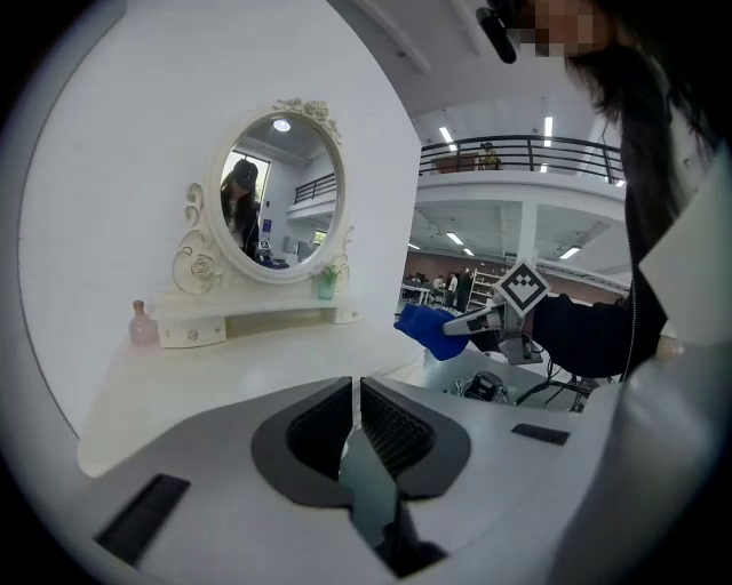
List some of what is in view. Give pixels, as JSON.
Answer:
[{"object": "oval mirror", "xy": [276, 189]}]

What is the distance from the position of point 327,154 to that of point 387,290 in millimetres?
822

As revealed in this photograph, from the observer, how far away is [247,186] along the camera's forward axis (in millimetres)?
439

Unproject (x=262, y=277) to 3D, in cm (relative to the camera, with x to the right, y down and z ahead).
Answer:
(-32.9, -5.0, 51.4)

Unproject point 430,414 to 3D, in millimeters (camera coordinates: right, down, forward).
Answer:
(29, 53, 62)

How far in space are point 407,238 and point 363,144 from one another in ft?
2.216

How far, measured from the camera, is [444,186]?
100.66 inches

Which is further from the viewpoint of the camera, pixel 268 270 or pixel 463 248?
pixel 463 248

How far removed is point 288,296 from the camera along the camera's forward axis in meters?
0.613

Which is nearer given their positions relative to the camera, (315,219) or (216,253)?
(216,253)

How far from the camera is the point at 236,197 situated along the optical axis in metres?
0.419

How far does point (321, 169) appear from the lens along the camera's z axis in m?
0.616

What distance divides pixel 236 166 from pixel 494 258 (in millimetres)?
6238

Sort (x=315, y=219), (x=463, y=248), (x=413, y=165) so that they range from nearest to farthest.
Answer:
(x=315, y=219) < (x=413, y=165) < (x=463, y=248)

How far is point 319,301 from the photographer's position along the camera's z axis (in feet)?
2.102

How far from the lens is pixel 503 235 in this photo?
339.6cm

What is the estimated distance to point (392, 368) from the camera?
17.89 inches

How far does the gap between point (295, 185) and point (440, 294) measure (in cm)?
564.4
